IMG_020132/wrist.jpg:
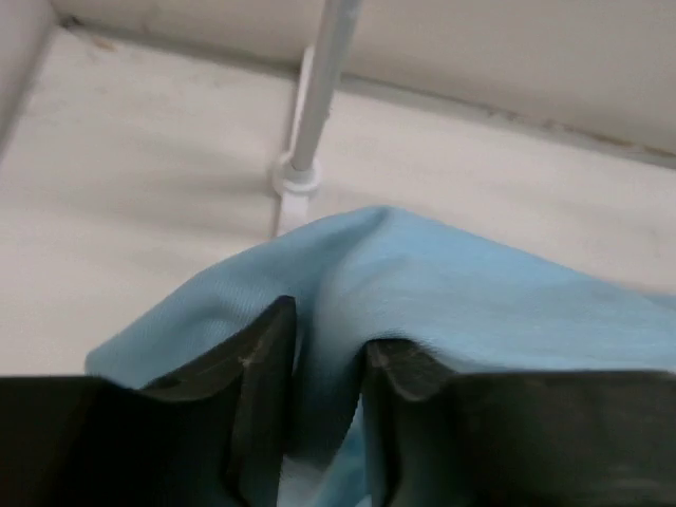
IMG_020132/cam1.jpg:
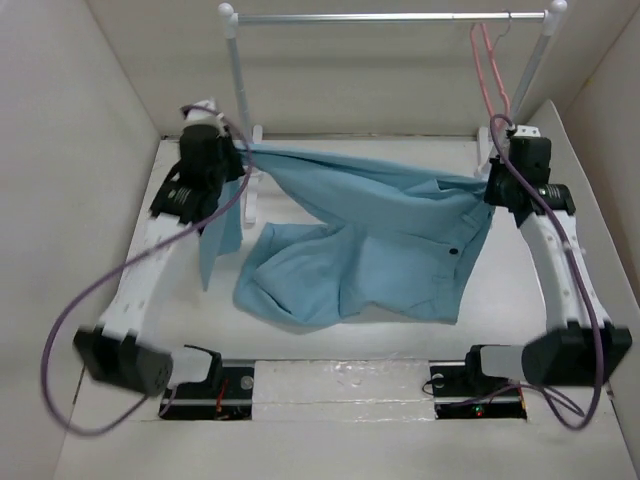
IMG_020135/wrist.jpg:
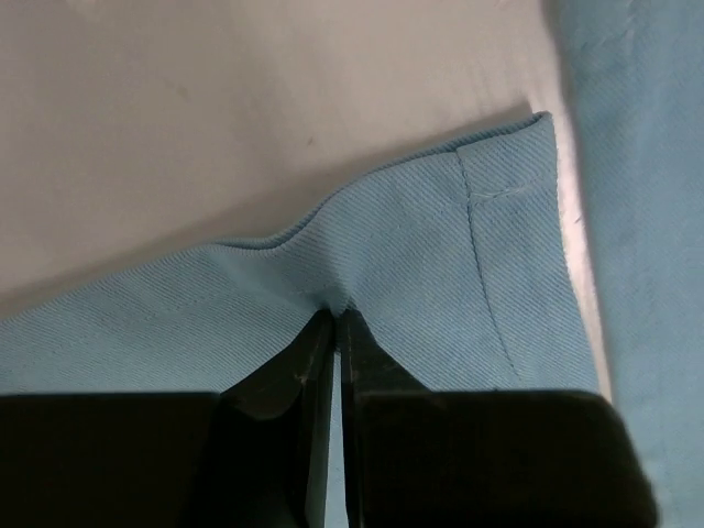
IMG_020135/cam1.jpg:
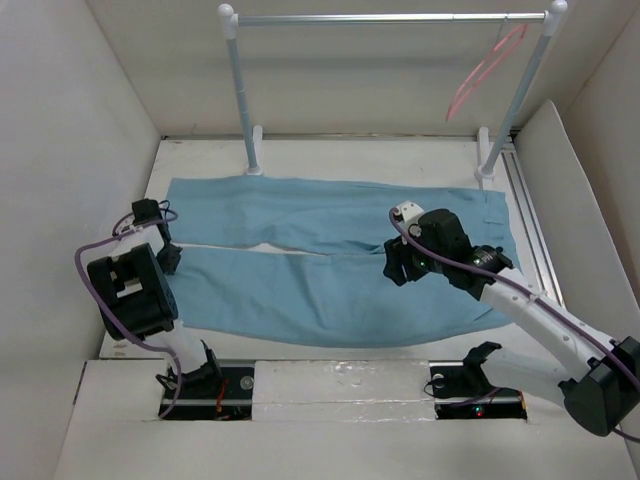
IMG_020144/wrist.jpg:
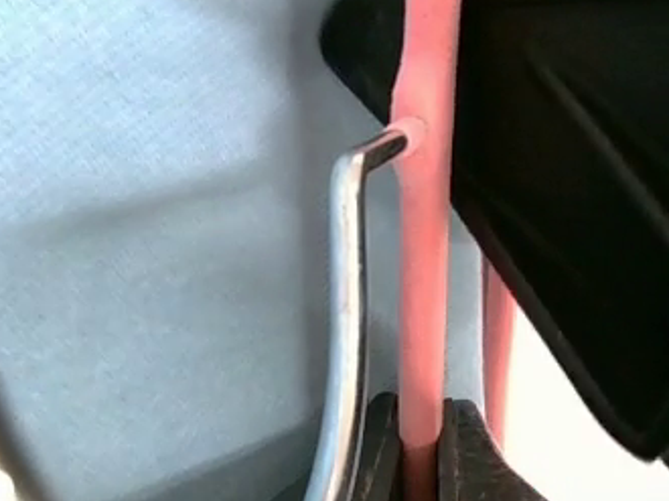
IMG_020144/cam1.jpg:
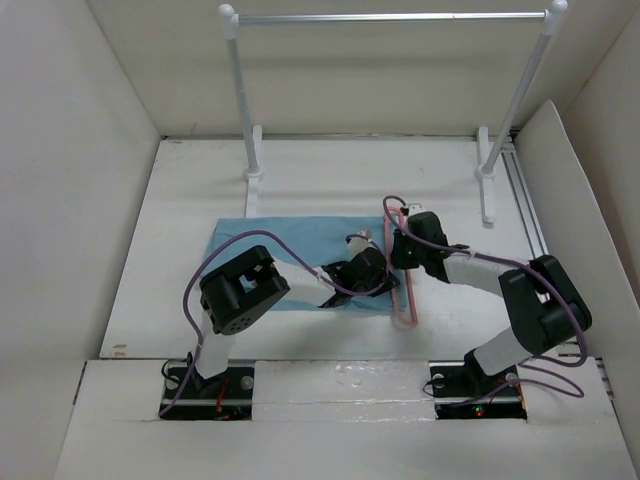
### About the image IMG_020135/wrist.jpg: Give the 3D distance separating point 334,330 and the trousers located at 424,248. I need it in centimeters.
3.9

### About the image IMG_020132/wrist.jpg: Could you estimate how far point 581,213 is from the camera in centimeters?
55.0

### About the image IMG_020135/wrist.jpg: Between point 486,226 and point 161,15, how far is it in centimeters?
10.7

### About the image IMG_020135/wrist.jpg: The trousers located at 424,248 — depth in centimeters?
13.5

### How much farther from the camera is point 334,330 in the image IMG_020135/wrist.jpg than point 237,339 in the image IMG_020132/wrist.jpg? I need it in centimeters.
3.8

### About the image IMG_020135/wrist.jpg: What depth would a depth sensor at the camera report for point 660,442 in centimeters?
17.2

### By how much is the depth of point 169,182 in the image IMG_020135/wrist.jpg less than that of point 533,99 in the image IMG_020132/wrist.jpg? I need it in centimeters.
43.5

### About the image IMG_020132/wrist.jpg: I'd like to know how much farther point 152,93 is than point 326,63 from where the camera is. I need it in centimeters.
18.5

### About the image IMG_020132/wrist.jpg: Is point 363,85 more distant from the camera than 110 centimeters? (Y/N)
N

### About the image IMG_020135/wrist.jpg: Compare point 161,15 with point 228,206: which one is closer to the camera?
point 161,15

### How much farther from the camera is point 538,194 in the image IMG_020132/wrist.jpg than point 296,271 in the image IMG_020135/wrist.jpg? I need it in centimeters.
41.0

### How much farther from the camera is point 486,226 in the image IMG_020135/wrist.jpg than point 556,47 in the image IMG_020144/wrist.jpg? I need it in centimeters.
3.2

